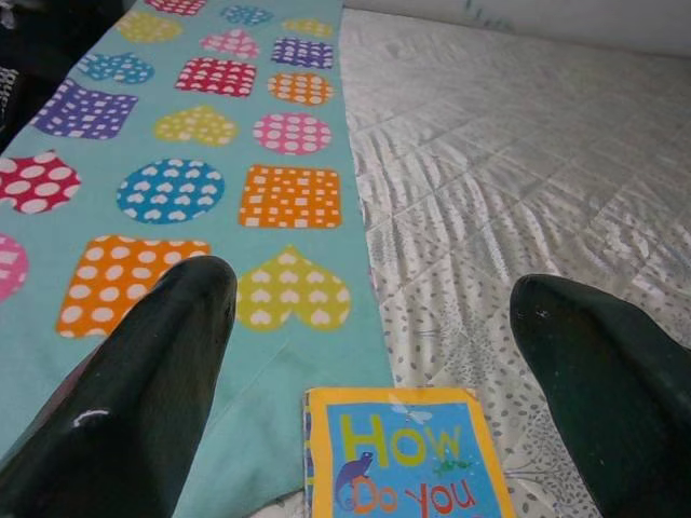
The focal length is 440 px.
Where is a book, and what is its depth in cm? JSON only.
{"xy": [392, 452], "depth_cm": 35.4}
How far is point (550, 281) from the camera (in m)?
0.089
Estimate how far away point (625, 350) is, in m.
0.065
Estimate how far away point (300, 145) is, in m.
0.677
